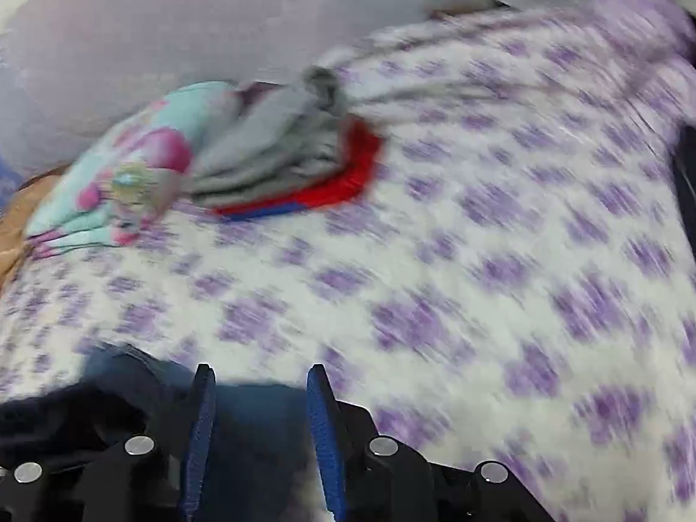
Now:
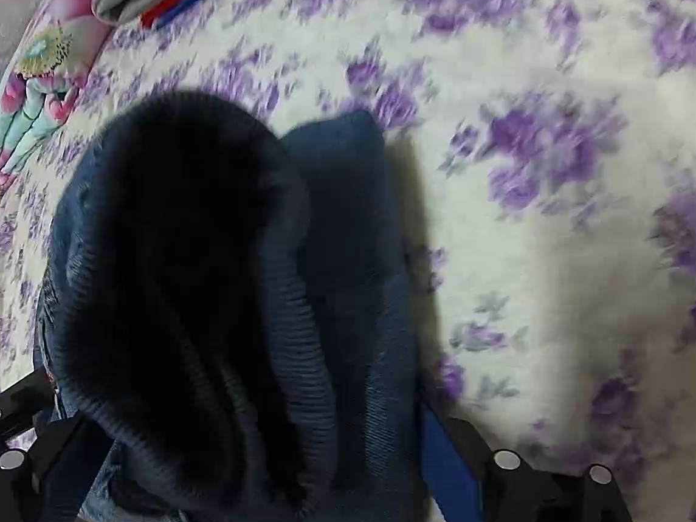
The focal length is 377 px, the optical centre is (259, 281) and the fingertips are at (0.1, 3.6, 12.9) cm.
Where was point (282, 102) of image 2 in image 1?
[279, 352]
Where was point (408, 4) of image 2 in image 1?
[376, 317]
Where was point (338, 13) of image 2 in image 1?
[337, 302]
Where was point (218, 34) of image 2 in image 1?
[260, 267]
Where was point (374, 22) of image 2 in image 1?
[353, 322]
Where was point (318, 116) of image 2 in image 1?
[294, 379]
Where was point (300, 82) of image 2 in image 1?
[294, 345]
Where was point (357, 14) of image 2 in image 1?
[347, 310]
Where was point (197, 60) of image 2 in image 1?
[239, 279]
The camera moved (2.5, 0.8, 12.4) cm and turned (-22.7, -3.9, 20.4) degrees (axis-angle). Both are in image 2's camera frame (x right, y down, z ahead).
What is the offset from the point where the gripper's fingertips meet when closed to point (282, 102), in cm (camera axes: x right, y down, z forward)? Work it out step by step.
In image 1: (279, 352)
Lens distortion: too large to triangulate
Depth by eye ≈ 14.8 cm
Right of the camera ≈ 1.0 cm
Down from the camera ≈ -7.7 cm
From the fingertips = (right, down, depth) - fingertips = (1.0, -7.7, 14.8) - (0.1, 3.6, 12.9) = (0.9, -11.3, 1.9) cm
Would the fingertips close on that exact spot? no
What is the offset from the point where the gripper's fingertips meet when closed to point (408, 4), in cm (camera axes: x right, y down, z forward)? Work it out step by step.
In image 1: (376, 317)
Lens distortion: too large to triangulate
Depth by eye ≈ 11.5 cm
Right of the camera ≈ 6.2 cm
Down from the camera ≈ -11.5 cm
From the fingertips = (right, down, depth) - fingertips = (6.2, -11.5, 11.5) - (0.1, 3.6, 12.9) = (6.1, -15.1, -1.4) cm
Would the fingertips close on that exact spot? no
